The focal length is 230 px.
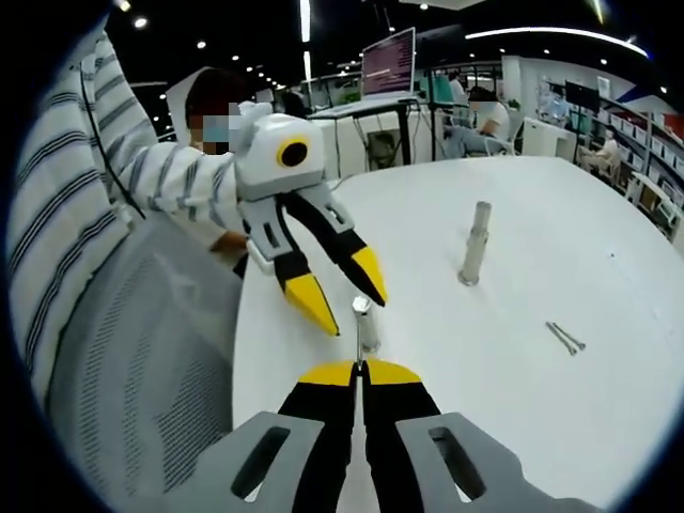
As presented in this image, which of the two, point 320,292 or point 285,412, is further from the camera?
point 320,292

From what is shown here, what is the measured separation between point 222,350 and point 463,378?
0.254 meters

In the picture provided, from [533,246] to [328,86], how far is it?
554.9cm

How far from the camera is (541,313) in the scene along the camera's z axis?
17.6cm

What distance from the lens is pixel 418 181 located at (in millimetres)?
457

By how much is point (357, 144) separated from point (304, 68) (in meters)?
3.881

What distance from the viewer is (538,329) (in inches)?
6.48

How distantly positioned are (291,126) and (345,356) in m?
0.196

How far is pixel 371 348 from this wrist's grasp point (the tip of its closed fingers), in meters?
0.071

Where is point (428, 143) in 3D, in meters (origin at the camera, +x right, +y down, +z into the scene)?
(0.679, -1.060, 1.769)

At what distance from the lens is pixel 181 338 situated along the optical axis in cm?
18.5

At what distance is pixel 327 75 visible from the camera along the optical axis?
12.662 ft

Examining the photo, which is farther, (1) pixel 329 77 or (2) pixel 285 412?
(1) pixel 329 77

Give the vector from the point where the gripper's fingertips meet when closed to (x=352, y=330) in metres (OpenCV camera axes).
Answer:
(-0.004, 0.005, 0.087)

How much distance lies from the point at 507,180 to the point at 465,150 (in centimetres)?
161.2

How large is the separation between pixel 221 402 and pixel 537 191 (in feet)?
2.198

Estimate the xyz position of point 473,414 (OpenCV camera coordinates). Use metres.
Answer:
(0.095, 0.119, 0.129)

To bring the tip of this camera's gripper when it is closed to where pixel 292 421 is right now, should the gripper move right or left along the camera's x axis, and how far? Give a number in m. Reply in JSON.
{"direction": "left", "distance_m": 0.022}

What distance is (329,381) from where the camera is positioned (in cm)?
8.5

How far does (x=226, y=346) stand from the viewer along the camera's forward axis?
22.7cm

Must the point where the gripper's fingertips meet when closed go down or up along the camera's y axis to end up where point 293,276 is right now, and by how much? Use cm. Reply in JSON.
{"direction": "up", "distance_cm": 5.1}

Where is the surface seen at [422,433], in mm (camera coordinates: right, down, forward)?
(19, 47, 47)

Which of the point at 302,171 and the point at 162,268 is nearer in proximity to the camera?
the point at 302,171

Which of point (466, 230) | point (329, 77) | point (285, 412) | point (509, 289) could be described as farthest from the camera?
point (329, 77)

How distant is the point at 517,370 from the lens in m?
0.143

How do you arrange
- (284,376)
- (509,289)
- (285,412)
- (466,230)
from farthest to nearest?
1. (466,230)
2. (509,289)
3. (284,376)
4. (285,412)

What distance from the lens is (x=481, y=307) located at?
203 millimetres
